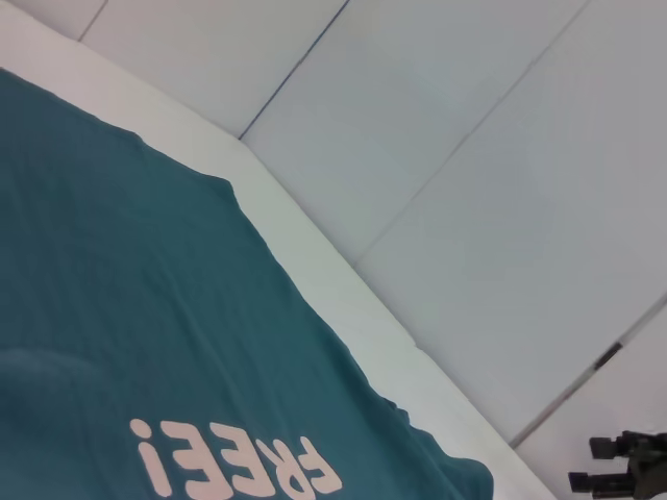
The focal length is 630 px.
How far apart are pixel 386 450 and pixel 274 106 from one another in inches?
34.00

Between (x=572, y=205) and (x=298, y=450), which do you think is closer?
(x=298, y=450)

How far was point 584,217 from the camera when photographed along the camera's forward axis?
0.913 metres

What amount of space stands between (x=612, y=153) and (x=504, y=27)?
0.278 metres

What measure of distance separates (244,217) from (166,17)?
0.419 meters

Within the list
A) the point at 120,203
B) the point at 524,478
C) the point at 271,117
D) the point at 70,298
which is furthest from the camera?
the point at 271,117

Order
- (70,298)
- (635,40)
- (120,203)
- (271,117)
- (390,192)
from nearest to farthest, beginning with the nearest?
1. (70,298)
2. (120,203)
3. (635,40)
4. (390,192)
5. (271,117)

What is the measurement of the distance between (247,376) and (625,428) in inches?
22.28

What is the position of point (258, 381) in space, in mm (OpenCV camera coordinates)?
(-53, 100, 500)

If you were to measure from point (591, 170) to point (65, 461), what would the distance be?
0.831 metres

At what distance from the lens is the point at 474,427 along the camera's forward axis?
83.6 centimetres

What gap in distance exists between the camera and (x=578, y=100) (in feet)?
3.112

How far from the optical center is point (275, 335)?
597mm

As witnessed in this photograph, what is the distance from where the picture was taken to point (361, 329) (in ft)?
2.703

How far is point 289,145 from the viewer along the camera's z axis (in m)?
1.237

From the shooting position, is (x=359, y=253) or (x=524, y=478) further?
(x=359, y=253)

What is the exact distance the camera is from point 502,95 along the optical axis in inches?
39.86

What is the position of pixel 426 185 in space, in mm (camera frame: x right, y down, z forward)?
(167, -115, 1062)

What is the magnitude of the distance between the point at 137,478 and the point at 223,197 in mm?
547

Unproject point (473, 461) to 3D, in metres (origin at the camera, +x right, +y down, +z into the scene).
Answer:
(0.147, 0.208, 0.640)

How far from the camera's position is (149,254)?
54.3cm

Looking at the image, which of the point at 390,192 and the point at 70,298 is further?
the point at 390,192

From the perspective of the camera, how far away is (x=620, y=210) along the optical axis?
88.8 centimetres
